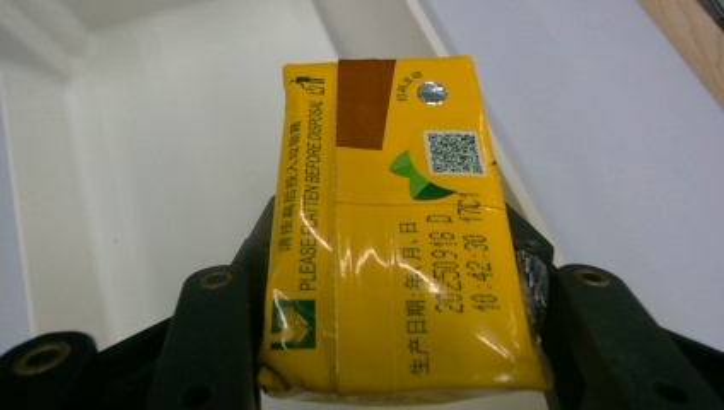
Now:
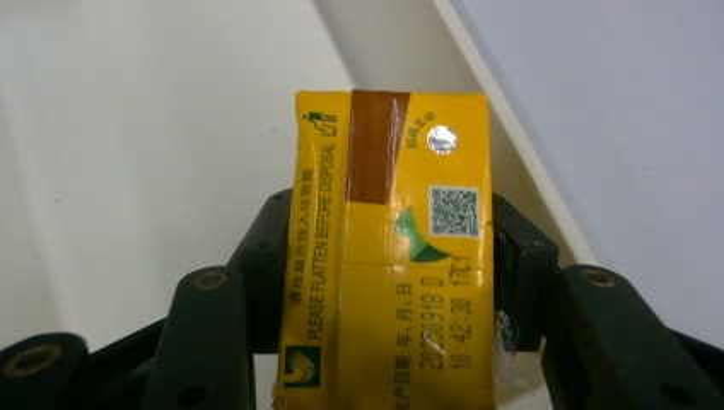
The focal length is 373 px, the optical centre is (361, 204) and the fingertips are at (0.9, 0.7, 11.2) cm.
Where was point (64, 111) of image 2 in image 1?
[124, 156]
